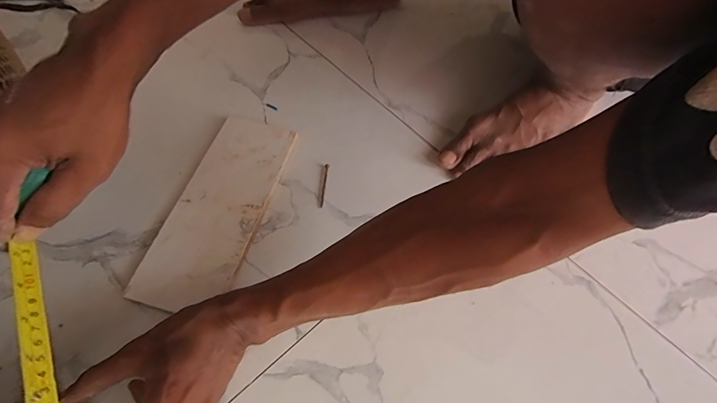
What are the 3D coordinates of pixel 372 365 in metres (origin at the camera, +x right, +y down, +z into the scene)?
(0.013, 0.145, 0.317)

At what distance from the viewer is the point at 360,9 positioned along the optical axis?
1.784ft

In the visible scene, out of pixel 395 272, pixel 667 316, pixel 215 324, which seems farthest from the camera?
pixel 667 316

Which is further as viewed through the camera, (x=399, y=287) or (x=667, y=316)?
(x=667, y=316)

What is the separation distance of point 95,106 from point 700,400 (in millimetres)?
527

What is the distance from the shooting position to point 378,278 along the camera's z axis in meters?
0.249

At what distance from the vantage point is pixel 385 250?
24.8cm

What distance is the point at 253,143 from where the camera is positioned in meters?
0.420

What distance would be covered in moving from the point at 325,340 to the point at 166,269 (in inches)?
6.53

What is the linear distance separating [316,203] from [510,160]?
21.9cm

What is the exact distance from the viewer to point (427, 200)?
0.836 ft

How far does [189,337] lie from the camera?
0.264 meters

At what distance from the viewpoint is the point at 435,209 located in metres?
0.244

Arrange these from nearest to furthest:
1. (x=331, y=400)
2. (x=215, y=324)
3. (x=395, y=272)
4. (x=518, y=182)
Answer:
(x=518, y=182) < (x=395, y=272) < (x=215, y=324) < (x=331, y=400)

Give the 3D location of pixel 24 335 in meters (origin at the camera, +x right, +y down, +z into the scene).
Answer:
(-0.203, 0.081, 0.219)

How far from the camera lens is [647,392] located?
0.314 metres

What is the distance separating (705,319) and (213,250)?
0.482 metres

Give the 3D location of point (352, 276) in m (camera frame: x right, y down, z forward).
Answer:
(-0.004, 0.054, 0.256)

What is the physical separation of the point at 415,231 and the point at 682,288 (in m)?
0.317

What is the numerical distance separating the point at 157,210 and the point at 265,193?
118 mm

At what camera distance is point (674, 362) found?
322 millimetres

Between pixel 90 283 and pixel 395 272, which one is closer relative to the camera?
pixel 395 272

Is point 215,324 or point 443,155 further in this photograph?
point 443,155
